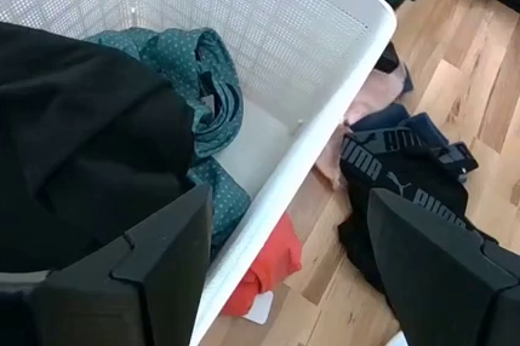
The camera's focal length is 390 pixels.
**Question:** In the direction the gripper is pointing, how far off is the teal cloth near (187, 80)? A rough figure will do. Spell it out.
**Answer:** Thirty-four centimetres.

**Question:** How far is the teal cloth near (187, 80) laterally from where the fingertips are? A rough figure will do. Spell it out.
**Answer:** Nine centimetres to the left.

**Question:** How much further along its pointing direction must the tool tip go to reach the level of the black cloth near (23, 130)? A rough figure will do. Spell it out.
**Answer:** Fourteen centimetres.

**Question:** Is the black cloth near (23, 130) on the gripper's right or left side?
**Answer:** Left.

